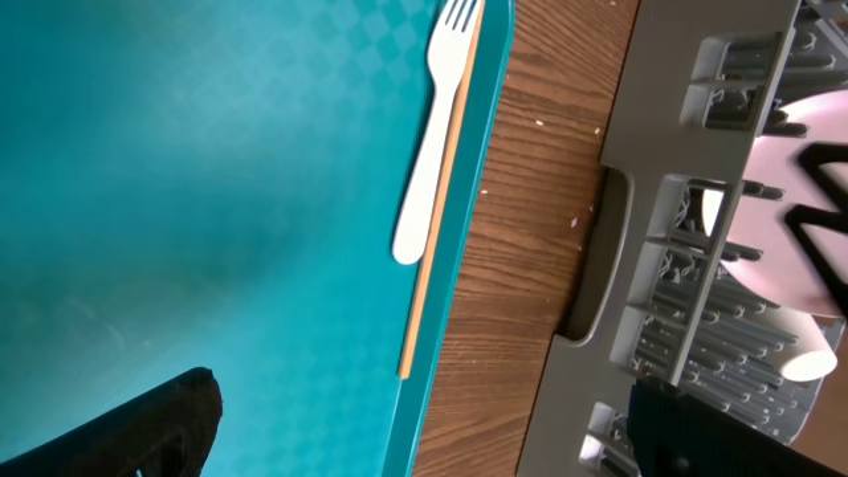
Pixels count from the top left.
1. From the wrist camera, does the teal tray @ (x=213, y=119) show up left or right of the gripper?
left
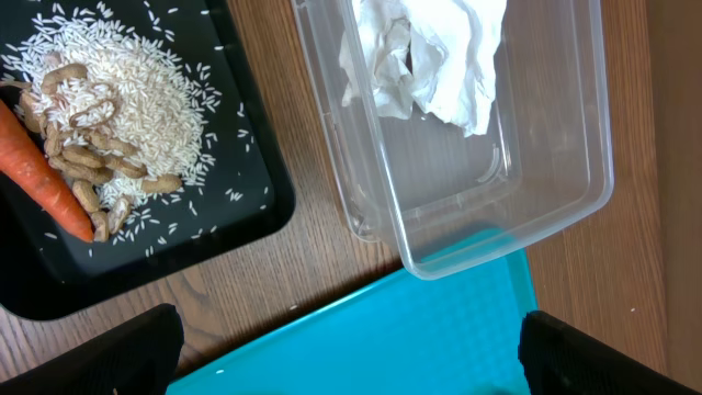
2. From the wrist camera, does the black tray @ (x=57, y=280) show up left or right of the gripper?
left
